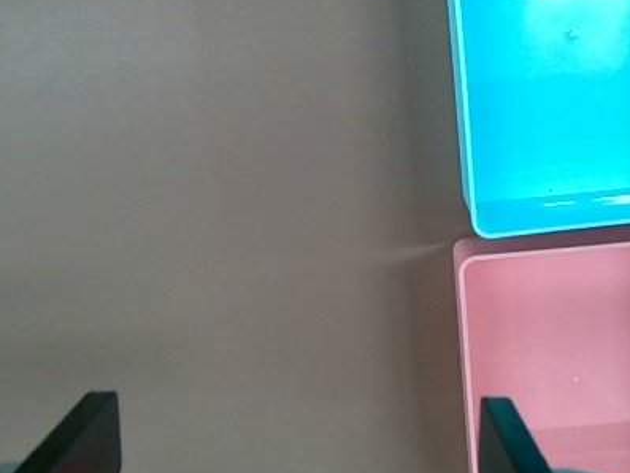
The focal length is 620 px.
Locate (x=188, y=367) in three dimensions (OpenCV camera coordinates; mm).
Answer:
(-128, 132, 642)

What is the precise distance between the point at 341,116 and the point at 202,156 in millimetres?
140

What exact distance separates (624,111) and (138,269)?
49.3 cm

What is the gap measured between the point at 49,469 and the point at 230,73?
0.494m

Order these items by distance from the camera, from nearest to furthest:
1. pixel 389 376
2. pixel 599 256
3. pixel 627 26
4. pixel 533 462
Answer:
pixel 533 462
pixel 627 26
pixel 599 256
pixel 389 376

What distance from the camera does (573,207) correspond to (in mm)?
532

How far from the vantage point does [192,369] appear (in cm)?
64.2

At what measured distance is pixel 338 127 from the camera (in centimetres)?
57.7

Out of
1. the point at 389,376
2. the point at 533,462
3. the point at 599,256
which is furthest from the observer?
the point at 389,376

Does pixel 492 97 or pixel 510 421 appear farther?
pixel 492 97

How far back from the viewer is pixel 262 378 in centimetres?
63.8

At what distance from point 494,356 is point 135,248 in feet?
1.219

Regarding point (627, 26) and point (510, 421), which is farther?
point (627, 26)

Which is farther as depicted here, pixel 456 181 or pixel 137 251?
pixel 137 251

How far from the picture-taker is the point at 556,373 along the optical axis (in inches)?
24.13

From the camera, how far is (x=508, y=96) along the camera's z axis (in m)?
0.559

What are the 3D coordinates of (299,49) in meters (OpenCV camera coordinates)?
(-0.015, -0.175, 0.564)

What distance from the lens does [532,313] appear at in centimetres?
60.1

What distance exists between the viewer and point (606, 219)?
47.4 centimetres

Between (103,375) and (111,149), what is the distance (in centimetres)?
23.2

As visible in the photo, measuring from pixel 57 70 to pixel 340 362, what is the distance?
0.396 meters

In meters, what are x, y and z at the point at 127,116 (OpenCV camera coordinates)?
(-0.180, -0.116, 0.592)

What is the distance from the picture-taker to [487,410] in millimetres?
141
